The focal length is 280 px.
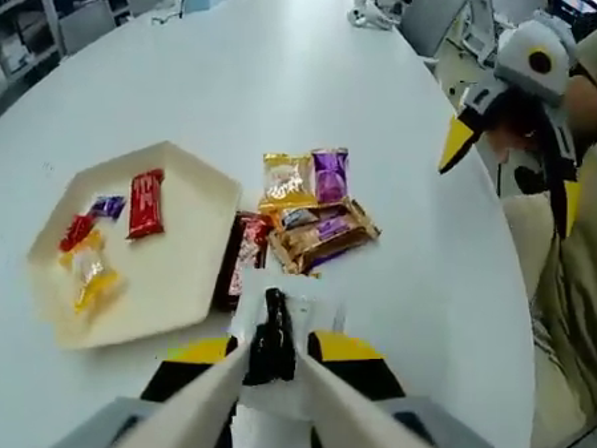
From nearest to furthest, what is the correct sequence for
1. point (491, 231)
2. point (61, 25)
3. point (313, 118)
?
point (491, 231), point (313, 118), point (61, 25)

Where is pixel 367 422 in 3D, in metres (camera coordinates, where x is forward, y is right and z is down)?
(0.051, 0.017, 0.045)

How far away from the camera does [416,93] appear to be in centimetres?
39.9

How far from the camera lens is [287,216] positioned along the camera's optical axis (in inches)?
9.16

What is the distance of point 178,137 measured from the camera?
31.1 cm

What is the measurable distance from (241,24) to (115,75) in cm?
38.0

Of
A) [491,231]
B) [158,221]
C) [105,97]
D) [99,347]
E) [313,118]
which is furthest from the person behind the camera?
[105,97]

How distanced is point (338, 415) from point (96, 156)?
385 mm

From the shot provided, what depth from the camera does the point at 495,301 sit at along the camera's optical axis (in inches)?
7.88

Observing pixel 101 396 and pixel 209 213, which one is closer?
pixel 101 396

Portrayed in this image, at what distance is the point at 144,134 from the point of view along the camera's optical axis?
1.036 ft

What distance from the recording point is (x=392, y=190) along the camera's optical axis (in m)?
0.269

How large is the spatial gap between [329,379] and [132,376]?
168 mm

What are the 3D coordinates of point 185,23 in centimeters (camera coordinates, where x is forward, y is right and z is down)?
(69.8, -35.7, -66.4)

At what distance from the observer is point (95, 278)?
0.175 m

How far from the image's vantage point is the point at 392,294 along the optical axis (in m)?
0.206

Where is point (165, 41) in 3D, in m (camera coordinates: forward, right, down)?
(0.575, -0.345, -0.489)

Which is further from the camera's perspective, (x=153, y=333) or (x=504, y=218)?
(x=504, y=218)

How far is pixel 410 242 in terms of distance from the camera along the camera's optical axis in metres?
0.235

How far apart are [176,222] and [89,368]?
0.150 metres

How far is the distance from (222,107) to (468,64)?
137.81 inches

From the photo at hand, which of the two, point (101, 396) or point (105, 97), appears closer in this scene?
point (101, 396)

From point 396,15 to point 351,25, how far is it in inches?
173.35
